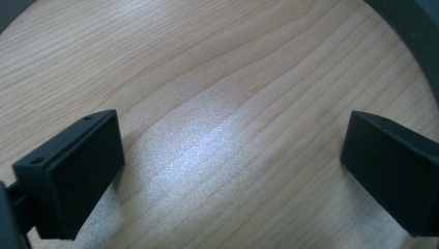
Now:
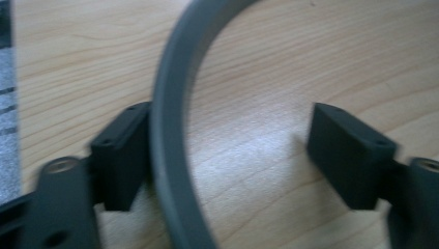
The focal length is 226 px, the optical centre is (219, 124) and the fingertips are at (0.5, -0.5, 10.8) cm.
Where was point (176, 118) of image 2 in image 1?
out of view
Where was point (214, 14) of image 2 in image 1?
out of view
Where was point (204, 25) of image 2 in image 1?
out of view
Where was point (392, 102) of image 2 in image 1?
[191, 71]
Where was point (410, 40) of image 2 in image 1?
[219, 3]
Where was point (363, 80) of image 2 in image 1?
[163, 55]
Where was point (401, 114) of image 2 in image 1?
[197, 83]
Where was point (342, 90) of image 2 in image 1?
[138, 71]
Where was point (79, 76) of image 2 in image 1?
out of view
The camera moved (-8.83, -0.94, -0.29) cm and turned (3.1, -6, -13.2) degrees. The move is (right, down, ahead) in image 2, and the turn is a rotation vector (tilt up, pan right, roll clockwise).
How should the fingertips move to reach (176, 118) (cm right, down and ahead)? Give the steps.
Match in image 1: out of view, so can't triangulate
Depth by eye ≈ 8.2 cm
Right of the camera = (x − centre x) × depth ÷ focal length = (176 − 219) × 8.2 ÷ 226 = -1.6 cm
Down from the camera = (y − centre y) × depth ÷ focal length = (118 − 124) × 8.2 ÷ 226 = -0.2 cm
Offset = (right, down, depth) − fingertips = (-1.6, -0.2, 8.2) − (0.5, -0.5, 10.8) = (-2.1, 0.3, -2.6) cm
If I closed now, would that point be between the fingertips? maybe
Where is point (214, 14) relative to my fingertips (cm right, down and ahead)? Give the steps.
Match in image 1: out of view, so can't triangulate
Depth by eye ≈ 11.5 cm
Right of the camera = (x − centre x) × depth ÷ focal length = (214 − 219) × 11.5 ÷ 226 = -0.3 cm
Down from the camera = (y − centre y) × depth ÷ focal length = (14 − 124) × 11.5 ÷ 226 = -5.6 cm
Offset = (right, down, depth) − fingertips = (-0.3, -5.6, 11.5) − (0.5, -0.5, 10.8) = (-0.8, -5.1, 0.7) cm
If I closed now, would that point be between the fingertips? no
